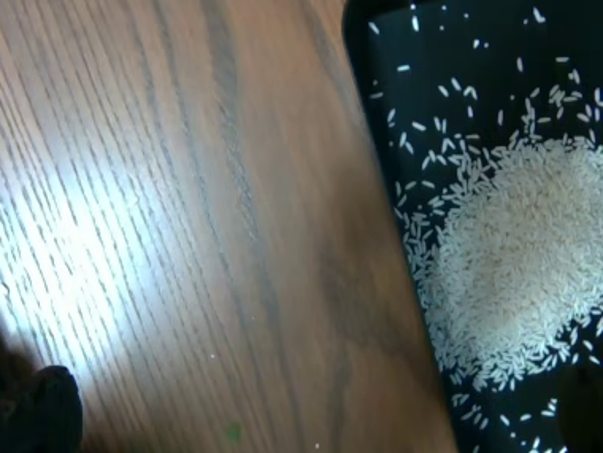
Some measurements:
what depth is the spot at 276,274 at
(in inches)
10.1 inches.

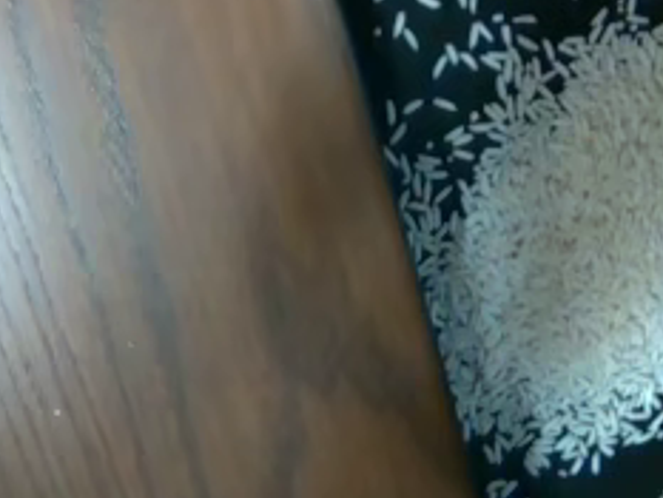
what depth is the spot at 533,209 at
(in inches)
10.4 inches.

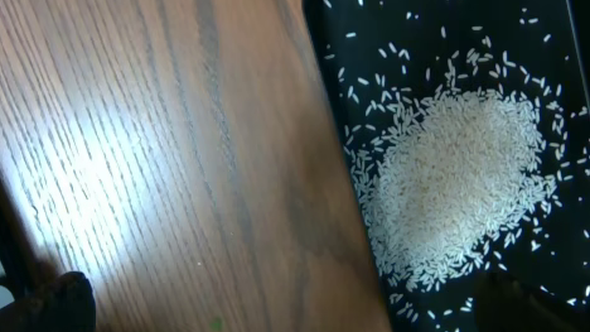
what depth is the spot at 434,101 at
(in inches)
10.1 inches.

